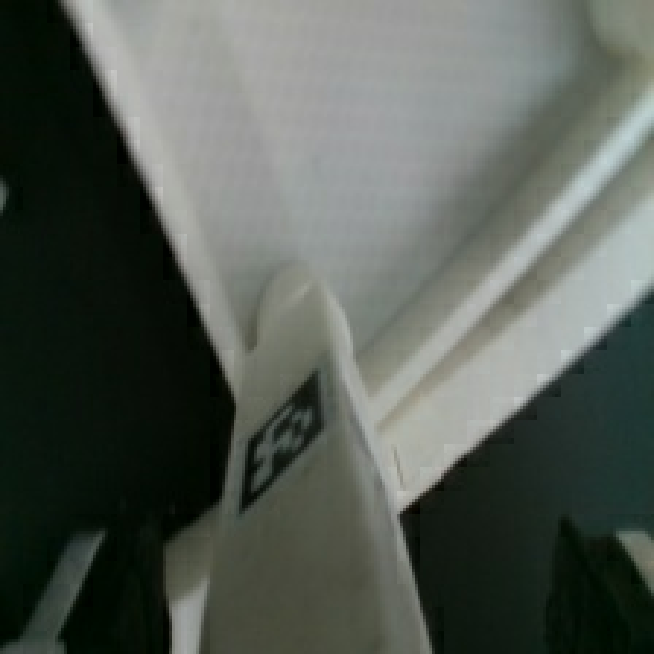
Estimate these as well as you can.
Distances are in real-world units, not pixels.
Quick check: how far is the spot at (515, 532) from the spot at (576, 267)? Close to 0.086 m.
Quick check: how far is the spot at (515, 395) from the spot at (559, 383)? Close to 0.055 m.
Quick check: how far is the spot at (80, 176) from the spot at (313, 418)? Close to 0.109 m.
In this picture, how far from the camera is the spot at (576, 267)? 0.182 m.
